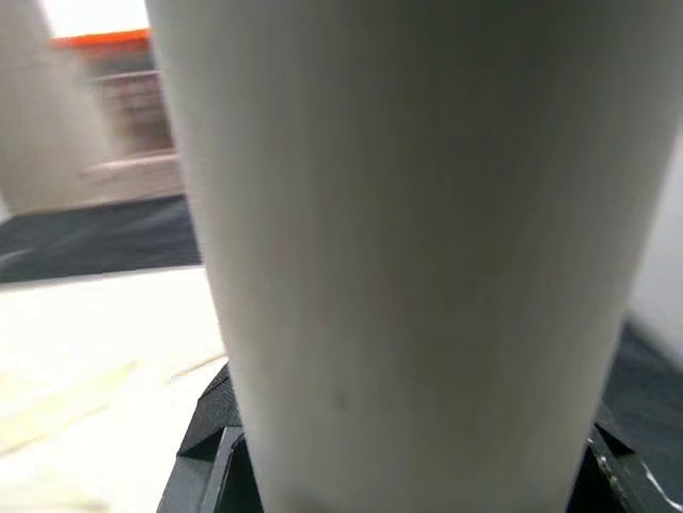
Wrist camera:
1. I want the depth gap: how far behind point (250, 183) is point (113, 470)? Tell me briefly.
18.5 cm behind.
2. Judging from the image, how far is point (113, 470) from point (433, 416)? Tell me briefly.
Roughly 24.8 cm in a straight line.
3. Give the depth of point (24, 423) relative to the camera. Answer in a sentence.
The depth is 25.5 cm.
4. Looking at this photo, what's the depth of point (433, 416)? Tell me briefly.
Roughly 5.4 cm.
